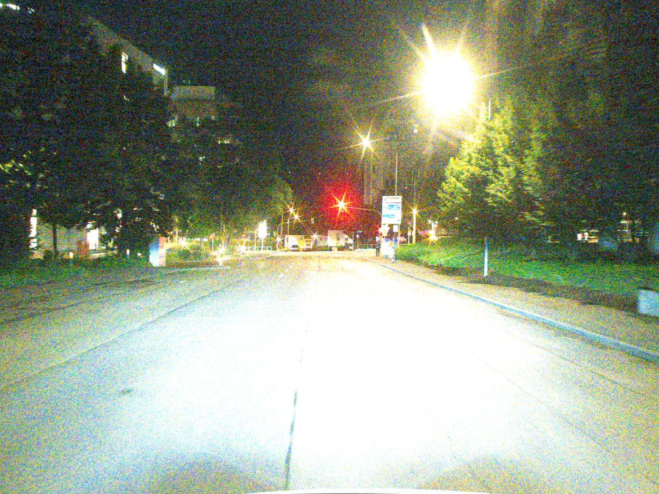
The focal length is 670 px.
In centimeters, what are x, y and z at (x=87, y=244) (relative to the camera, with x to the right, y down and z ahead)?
(-2140, -23, 5939)

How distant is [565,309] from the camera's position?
15.3 m

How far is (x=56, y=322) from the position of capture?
12.3 m

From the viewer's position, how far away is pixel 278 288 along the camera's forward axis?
71.5 ft

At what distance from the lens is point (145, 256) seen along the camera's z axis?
35.5 m

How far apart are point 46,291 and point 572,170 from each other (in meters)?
14.9

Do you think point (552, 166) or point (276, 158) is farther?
point (276, 158)

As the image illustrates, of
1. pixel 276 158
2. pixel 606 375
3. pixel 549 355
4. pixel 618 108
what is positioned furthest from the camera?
pixel 276 158

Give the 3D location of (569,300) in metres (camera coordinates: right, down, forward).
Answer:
(6.48, 1.37, 17.88)

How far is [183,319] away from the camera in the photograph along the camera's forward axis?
13157 mm

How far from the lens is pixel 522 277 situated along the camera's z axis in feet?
84.7

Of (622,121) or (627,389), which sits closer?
(627,389)

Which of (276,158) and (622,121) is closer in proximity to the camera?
(622,121)

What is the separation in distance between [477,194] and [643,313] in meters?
13.8

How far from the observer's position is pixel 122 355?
8817 millimetres

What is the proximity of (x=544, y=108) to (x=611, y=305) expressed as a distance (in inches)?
257

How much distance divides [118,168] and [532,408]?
77.5ft

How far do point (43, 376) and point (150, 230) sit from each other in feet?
93.8

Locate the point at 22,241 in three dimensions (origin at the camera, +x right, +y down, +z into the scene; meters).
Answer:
(-9.49, -0.18, 20.72)

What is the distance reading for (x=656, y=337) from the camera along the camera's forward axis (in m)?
10.7

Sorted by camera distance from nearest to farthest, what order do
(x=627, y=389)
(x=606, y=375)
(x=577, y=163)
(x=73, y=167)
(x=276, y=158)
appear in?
(x=627, y=389)
(x=606, y=375)
(x=577, y=163)
(x=73, y=167)
(x=276, y=158)

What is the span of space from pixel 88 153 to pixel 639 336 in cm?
1792

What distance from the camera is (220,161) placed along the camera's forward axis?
59731 millimetres
